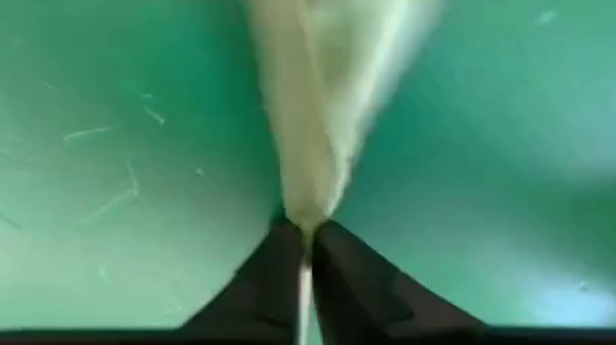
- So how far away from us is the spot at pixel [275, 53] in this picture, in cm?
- It's 9.6 centimeters away.
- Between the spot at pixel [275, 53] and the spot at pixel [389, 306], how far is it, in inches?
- That's roughly 2.3 inches.
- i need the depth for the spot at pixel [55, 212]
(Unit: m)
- About 0.102 meters from the camera.
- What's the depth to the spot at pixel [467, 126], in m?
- Roughly 0.103 meters.
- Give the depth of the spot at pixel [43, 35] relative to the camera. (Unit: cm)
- It's roughly 8.5 centimeters from the lens.
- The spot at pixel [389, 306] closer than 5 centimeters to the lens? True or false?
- false
